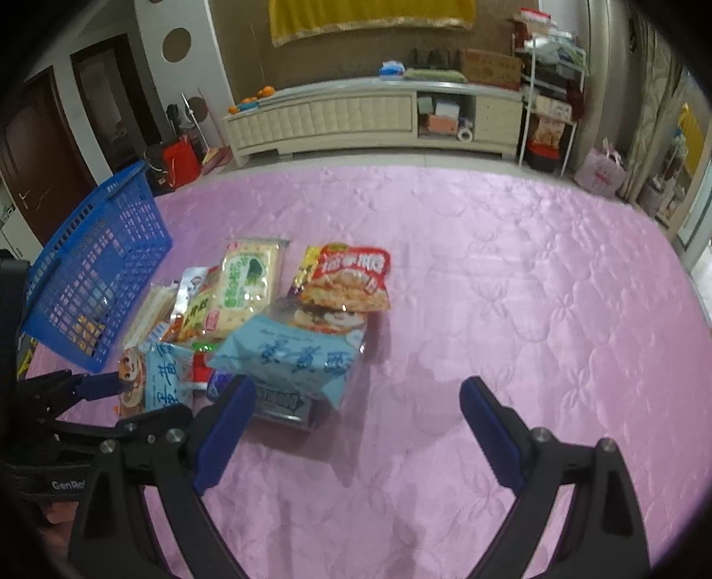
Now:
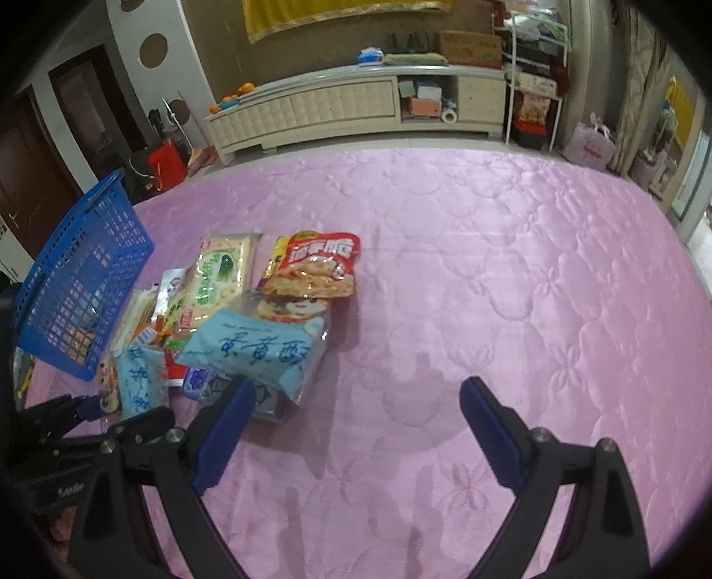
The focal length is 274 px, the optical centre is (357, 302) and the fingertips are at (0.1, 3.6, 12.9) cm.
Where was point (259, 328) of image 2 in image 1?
[299, 337]
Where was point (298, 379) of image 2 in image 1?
[342, 390]
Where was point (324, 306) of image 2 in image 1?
[361, 319]
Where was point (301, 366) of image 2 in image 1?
[346, 377]
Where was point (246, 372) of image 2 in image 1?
[283, 380]
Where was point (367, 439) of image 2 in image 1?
[396, 449]
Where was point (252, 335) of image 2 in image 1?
[294, 343]
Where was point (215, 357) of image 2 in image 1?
[253, 363]
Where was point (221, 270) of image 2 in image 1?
[250, 274]
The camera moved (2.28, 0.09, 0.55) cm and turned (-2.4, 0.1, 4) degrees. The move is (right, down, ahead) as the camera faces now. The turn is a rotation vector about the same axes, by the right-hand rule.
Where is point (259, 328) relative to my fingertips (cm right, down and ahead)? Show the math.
Match in image 1: (299, 337)
Lens distortion: too large to triangulate
Depth ≈ 14.4 cm
Right of the camera ≈ -5.4 cm
Down from the camera ≈ 1.4 cm
Offset = (right, down, depth) − fingertips = (-5.4, 1.4, 14.4) − (0.1, 3.6, 12.9) = (-5.5, -2.2, 1.5) cm
If I closed now, would that point be between the fingertips? no
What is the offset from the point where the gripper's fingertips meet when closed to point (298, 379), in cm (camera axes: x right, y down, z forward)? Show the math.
Match in image 1: (342, 390)
Lens distortion: small
Without the rotation = (342, 390) rotated by (2.4, -0.1, -4) degrees = (347, 378)
Shift in x = 347 − 298 = 49 px
Pixels from centre = 347 − 357 = -10 px
Depth = (focal length × move right − pixels from centre × move ahead) ÷ shift = (274 × 2.28 − (-10) × 0.55) ÷ 49 = (624.72 − (-5.5)) ÷ 49 = 630.22 ÷ 49 = 12.9 cm
Right of the camera ≈ -2.9 cm
Down from the camera ≈ 3.8 cm
Offset = (right, down, depth) − fingertips = (-2.9, 3.8, 12.9) − (0.1, 3.6, 12.9) = (-3.0, 0.2, 0.0) cm
If I closed now, would that point be between the fingertips? maybe
